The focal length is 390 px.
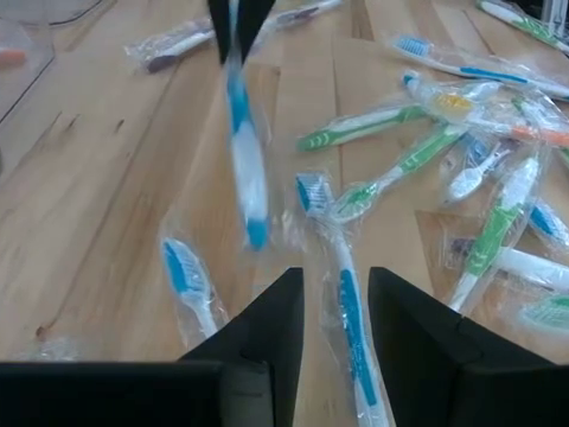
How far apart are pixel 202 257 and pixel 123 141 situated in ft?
0.32

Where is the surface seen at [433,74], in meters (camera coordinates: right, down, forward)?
(0.136, -0.127, 0.343)

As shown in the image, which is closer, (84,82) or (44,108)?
(44,108)

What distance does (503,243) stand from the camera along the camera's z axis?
0.662 feet

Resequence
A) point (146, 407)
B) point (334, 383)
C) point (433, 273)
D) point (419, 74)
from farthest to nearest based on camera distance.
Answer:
point (419, 74) > point (433, 273) > point (334, 383) > point (146, 407)

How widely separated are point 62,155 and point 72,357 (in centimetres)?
11.9

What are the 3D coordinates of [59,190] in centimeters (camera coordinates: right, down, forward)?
(-11.4, -1.2, 20.1)

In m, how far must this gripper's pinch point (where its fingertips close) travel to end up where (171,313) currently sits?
0.09

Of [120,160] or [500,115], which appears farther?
[500,115]

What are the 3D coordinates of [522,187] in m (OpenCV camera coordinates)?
(0.143, -0.015, 0.222)

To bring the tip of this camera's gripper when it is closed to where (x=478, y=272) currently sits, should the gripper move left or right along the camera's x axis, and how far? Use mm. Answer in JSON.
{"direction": "right", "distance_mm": 82}

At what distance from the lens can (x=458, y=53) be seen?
37.6 centimetres

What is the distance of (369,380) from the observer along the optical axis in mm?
147

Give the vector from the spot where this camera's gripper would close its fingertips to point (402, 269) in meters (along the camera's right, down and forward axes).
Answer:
(0.043, 0.008, 0.082)

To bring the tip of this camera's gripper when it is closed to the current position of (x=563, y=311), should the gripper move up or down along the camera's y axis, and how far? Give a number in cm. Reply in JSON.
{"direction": "down", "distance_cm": 1.9}

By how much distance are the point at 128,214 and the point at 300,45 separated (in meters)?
0.23

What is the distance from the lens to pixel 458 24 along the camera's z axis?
1.428ft

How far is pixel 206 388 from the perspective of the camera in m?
0.03

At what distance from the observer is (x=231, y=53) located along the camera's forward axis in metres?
0.22

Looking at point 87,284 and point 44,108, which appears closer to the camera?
point 87,284

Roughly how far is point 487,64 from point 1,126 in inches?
15.85

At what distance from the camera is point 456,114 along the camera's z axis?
0.834ft

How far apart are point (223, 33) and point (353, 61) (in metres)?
0.16

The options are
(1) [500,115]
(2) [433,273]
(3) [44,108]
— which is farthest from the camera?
(1) [500,115]

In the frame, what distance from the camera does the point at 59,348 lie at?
14.9 centimetres

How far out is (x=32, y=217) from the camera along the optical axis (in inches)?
7.41

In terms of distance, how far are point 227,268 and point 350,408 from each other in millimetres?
80
